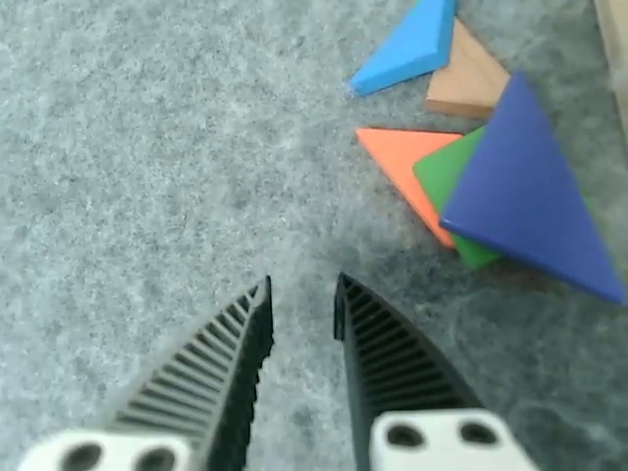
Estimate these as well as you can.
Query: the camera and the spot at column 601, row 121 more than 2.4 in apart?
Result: Yes.
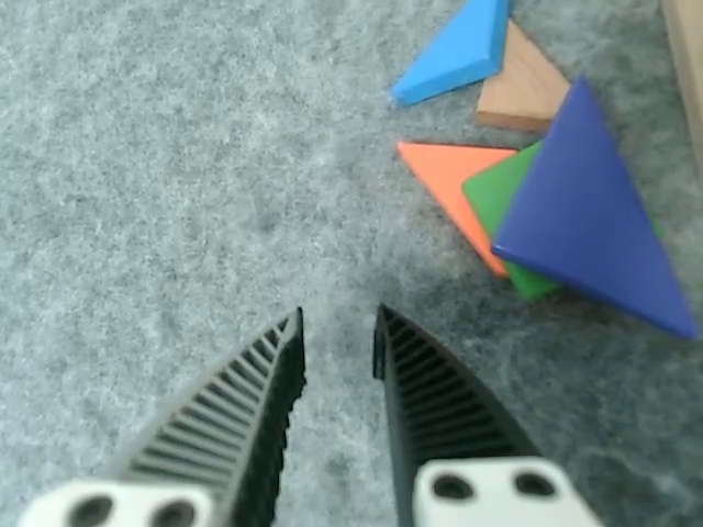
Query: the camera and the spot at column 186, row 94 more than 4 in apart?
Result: Yes.
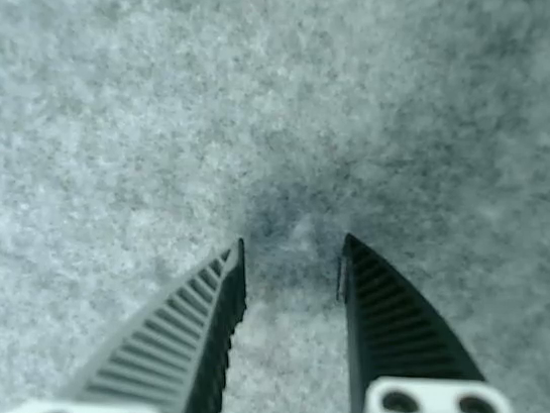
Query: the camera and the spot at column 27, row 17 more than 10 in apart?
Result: No.
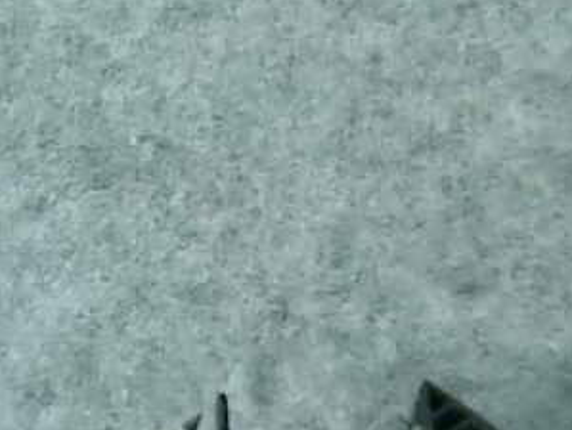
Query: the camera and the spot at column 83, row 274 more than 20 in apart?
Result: No.
